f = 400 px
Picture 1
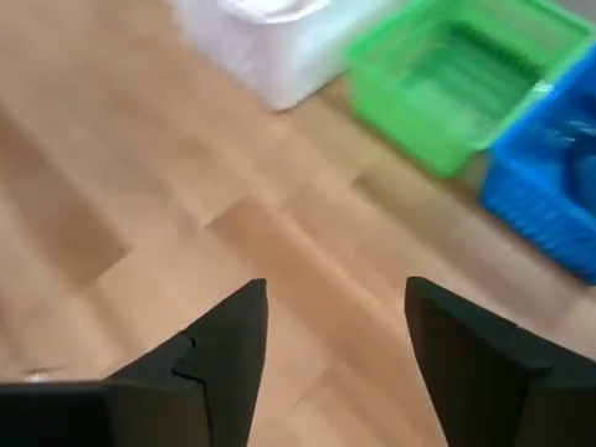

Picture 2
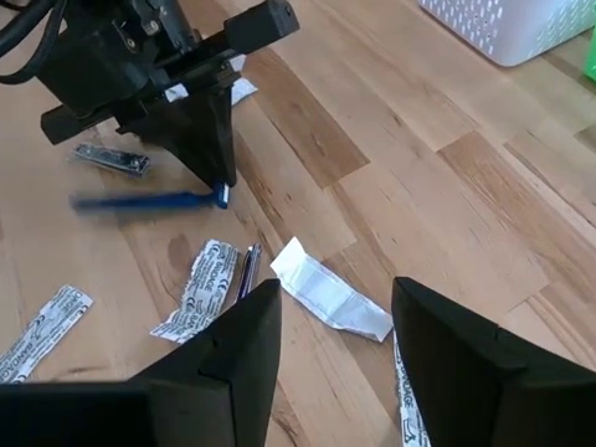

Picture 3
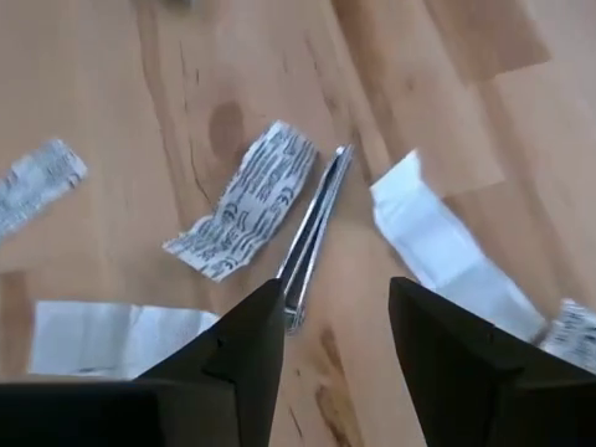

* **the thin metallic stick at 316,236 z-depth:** 164 mm
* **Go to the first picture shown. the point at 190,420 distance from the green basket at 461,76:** 344 mm
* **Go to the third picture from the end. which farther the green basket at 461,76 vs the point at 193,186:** the green basket at 461,76
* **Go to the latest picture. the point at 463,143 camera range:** 173 mm
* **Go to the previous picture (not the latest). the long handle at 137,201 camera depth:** 308 mm
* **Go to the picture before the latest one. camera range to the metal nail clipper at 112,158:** 324 mm
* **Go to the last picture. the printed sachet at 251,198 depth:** 166 mm
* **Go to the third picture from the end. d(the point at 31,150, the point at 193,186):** 124 mm
